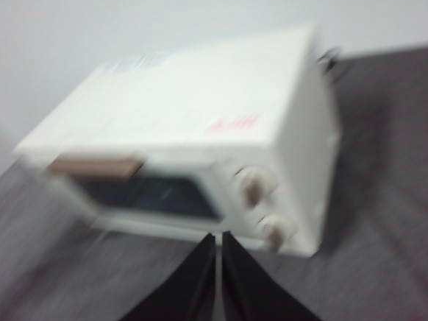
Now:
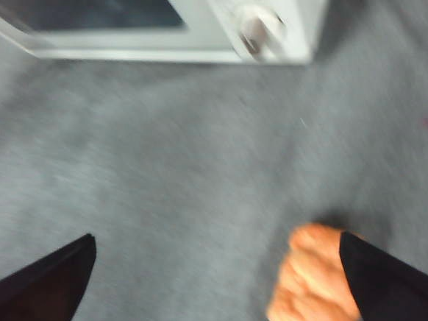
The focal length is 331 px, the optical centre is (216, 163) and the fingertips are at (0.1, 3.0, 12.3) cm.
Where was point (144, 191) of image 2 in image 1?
out of view
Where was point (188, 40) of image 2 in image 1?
[219, 227]
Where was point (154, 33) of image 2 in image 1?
[192, 218]
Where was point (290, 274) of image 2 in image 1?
out of view
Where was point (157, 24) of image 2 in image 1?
[196, 213]
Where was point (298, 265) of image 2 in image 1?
out of view
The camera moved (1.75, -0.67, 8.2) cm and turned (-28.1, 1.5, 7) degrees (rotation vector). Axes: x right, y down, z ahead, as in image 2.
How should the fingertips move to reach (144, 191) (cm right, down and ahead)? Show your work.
Same point in image 1: out of view, so can't triangulate
Depth: about 33.6 cm
Right of the camera = (x - centre x) * depth / focal length = (144 - 216) * 33.6 / 331 = -7.3 cm
Down from the camera = (y - centre y) * depth / focal length = (191 - 163) * 33.6 / 331 = 2.8 cm
From the fingertips = (right, down, depth) - fingertips = (-7.3, 2.8, 33.6) - (0.1, 3.0, 12.3) = (-7.4, -0.2, 21.3) cm
Between the fingers? no
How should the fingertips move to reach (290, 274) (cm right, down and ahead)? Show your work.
Same point in image 1: out of view, so can't triangulate
Depth: about 23.3 cm
Right of the camera = (x - centre x) * depth / focal length = (290 - 216) * 23.3 / 331 = 5.2 cm
Down from the camera = (y - centre y) * depth / focal length = (274 - 163) * 23.3 / 331 = 7.8 cm
From the fingertips = (right, down, depth) - fingertips = (5.2, 7.8, 23.3) - (0.1, 3.0, 12.3) = (5.1, 4.8, 11.0) cm
Between the fingers? no
